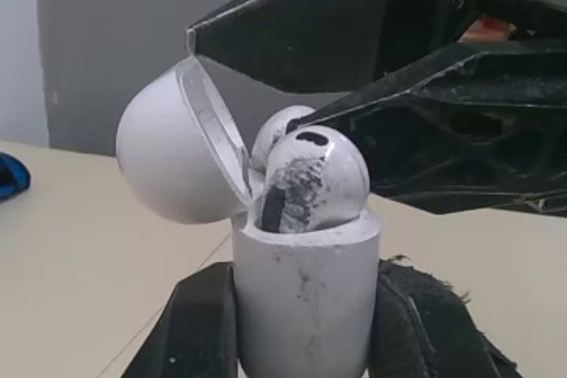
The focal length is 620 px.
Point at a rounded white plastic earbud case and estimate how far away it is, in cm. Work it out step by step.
Pixel: (304, 284)
Opposite edges: (171, 69), (361, 376)
Span in pixels = √((361 − 171)² + (376 − 69)²) = 361 px
Physical span ≈ 4.9 cm
Depth = focal length × physical span / span in pixels = 620 × 4.9 / 361 = 8.4 cm
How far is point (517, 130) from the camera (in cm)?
9.6
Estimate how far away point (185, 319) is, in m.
0.078
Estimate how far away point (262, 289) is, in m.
0.081
